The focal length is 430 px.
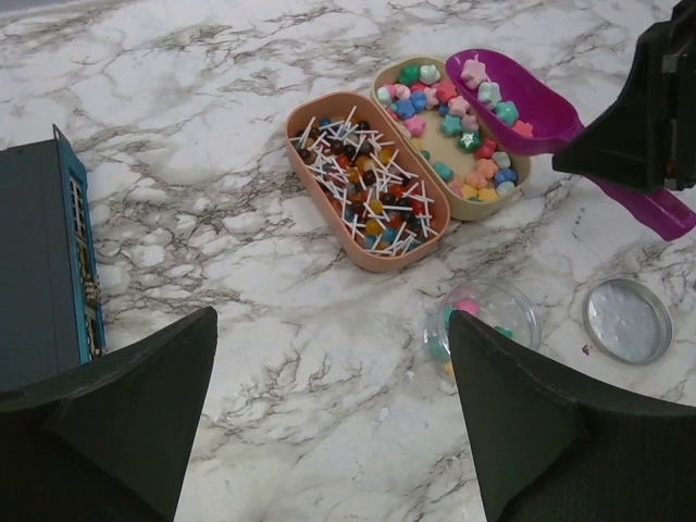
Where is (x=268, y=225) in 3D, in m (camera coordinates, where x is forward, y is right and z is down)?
(0.422, -0.083, -0.040)

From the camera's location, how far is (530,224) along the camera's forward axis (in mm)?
449

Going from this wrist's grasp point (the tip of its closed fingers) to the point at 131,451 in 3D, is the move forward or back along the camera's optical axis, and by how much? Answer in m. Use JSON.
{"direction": "back", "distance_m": 0.058}

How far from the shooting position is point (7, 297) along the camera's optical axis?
331mm

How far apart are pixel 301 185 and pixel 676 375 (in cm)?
40.9

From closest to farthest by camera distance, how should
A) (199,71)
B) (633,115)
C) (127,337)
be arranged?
(633,115)
(127,337)
(199,71)

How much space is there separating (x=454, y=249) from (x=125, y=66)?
1.380ft

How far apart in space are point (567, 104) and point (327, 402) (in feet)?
1.03

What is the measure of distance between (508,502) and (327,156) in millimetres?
378

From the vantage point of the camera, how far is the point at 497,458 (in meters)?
0.10

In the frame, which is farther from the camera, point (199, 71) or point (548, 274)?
point (199, 71)

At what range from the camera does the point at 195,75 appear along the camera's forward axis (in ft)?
1.59

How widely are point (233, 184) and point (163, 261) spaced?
0.340 feet

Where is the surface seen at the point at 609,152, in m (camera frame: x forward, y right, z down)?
(0.295, 0.180, -0.079)

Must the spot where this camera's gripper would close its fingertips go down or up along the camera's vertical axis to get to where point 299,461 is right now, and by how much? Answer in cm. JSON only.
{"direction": "down", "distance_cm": 14.0}

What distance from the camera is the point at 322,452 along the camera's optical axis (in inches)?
13.75

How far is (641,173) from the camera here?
0.929 feet

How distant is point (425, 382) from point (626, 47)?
0.53 meters

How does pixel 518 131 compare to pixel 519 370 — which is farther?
pixel 518 131

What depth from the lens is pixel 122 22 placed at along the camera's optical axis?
1.658ft

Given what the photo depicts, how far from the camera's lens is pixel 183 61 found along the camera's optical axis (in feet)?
1.61

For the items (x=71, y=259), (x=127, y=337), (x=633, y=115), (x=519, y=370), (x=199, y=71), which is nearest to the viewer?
(x=519, y=370)

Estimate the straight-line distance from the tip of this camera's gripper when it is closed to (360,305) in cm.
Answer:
25.1

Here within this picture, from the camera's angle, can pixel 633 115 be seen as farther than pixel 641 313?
No

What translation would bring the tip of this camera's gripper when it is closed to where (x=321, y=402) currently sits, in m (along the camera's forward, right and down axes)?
(0.215, -0.019, 0.098)

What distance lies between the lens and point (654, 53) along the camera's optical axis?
0.753 feet

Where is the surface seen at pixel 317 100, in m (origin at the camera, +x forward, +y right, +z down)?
(0.430, -0.035, -0.168)
